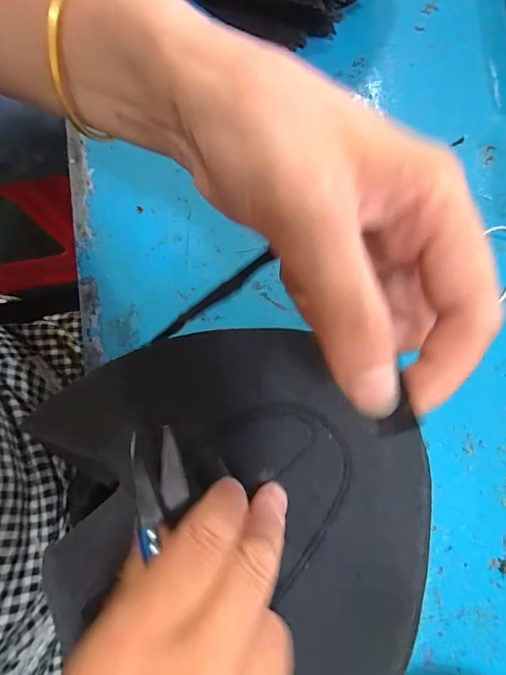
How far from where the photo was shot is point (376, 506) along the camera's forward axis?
17.8cm

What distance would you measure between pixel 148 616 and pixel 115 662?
12 mm

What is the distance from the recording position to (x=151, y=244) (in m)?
0.28

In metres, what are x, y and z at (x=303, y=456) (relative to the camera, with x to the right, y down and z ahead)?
(0.025, 0.058, 0.186)

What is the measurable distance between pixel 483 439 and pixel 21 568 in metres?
0.31

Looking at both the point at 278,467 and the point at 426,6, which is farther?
the point at 426,6

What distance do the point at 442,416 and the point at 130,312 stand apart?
0.21 m

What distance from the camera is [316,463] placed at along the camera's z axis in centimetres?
18.5

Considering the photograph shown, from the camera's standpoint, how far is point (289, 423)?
18.9cm

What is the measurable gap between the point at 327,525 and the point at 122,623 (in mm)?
98

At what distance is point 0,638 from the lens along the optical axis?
24.7cm

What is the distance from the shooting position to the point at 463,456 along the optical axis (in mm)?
235

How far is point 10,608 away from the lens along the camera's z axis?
252 mm

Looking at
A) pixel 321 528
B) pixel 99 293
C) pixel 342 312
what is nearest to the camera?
pixel 342 312

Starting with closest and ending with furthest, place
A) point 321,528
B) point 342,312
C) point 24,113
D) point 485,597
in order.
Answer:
point 342,312 → point 321,528 → point 485,597 → point 24,113

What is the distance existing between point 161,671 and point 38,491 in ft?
0.75

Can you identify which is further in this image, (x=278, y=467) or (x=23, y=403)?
(x=23, y=403)

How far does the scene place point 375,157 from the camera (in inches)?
4.16

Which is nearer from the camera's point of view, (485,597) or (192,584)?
(192,584)

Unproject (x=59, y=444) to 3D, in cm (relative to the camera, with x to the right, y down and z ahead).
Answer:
(-9.2, 5.2, 19.3)

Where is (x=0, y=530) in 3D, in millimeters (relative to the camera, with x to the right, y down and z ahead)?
(-157, 123, 252)

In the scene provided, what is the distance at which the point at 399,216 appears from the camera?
0.370 feet

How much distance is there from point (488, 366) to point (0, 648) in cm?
35.9
